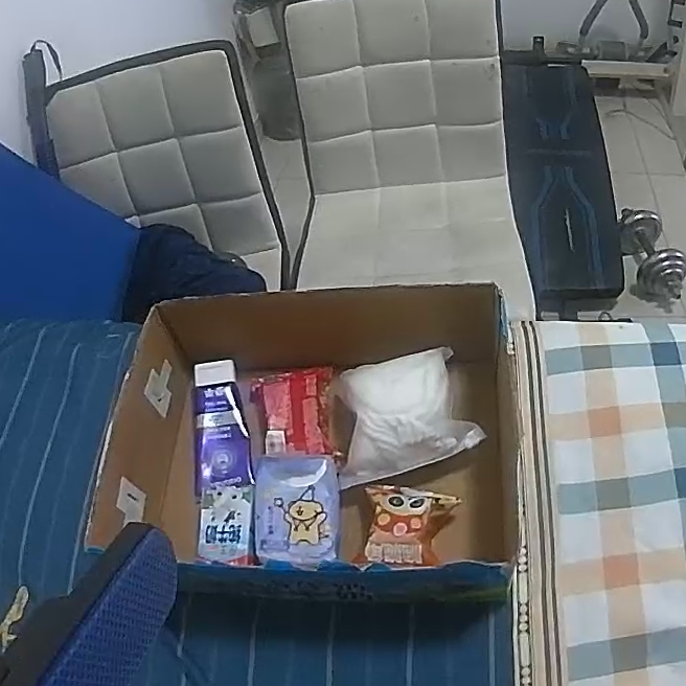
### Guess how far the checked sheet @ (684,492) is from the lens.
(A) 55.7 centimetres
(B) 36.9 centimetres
A

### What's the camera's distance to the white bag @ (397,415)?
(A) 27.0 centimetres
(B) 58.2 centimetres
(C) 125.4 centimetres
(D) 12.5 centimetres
B

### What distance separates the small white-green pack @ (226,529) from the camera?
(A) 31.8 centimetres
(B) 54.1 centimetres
B

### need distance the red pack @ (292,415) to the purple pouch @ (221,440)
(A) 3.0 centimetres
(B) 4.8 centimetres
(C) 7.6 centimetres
C

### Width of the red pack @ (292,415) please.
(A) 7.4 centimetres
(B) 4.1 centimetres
A

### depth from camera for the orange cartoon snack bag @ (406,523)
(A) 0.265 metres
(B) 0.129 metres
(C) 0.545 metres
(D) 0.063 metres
C

